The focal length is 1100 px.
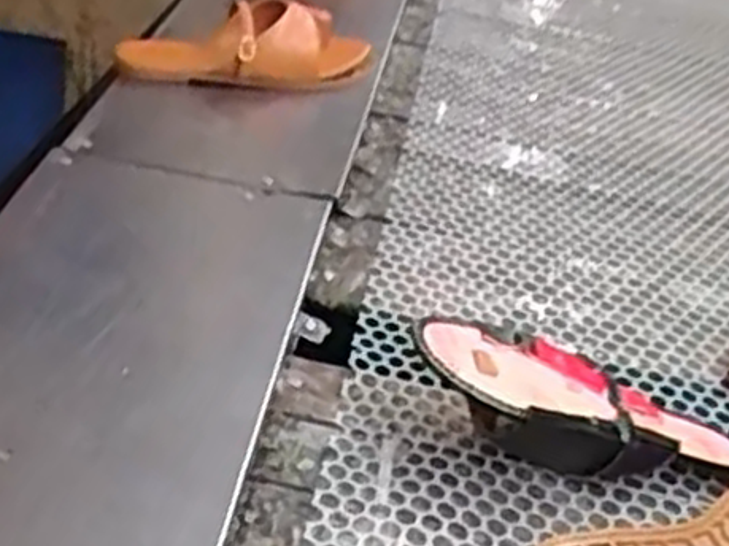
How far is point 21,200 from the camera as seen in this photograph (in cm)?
83.6

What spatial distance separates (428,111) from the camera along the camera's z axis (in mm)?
1131

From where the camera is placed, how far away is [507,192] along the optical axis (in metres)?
1.017

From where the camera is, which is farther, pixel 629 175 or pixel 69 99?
pixel 69 99

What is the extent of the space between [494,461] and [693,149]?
1.951 ft

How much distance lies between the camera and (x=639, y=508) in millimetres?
697

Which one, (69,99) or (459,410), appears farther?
(69,99)

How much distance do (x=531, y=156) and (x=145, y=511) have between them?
0.624 metres

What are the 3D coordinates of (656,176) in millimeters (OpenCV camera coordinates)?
(290, -96, 1112)

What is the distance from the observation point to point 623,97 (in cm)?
124.8

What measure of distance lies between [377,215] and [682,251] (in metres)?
0.270

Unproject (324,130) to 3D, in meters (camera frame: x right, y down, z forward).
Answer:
(-0.037, -0.132, 1.015)

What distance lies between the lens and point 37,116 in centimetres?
153.1

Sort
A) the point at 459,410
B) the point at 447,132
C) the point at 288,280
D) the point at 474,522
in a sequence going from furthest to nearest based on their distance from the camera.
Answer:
the point at 447,132 → the point at 288,280 → the point at 459,410 → the point at 474,522

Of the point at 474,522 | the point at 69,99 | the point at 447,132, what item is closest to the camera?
the point at 474,522

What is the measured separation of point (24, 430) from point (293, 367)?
0.196m

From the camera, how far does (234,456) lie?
623 millimetres

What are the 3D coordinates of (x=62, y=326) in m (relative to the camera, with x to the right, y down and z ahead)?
(-0.203, 0.036, 0.726)

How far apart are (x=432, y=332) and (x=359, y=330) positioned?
127 millimetres

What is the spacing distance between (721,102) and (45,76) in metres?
0.886

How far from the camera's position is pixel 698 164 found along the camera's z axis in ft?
3.816

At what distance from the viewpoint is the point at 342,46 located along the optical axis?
43.82 inches

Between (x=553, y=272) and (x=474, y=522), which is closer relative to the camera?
(x=474, y=522)
